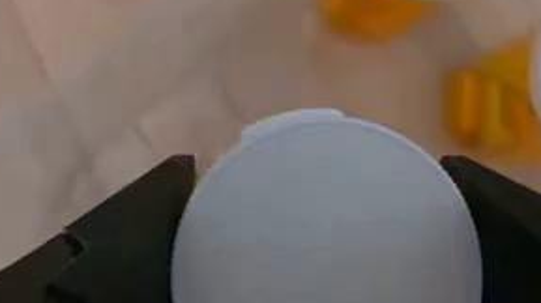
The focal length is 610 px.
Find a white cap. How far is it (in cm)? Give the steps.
Location: (326, 255)
Edge pixels: (173, 258), (480, 258)
Apparent size = 480 - 173 = 307 px
True size: about 4.2 cm
Distance from the camera = focal length * true size / apparent size = 610 * 4.2 / 307 = 8.3 cm
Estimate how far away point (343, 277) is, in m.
0.08
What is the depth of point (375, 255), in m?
0.08
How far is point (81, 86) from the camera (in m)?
0.20
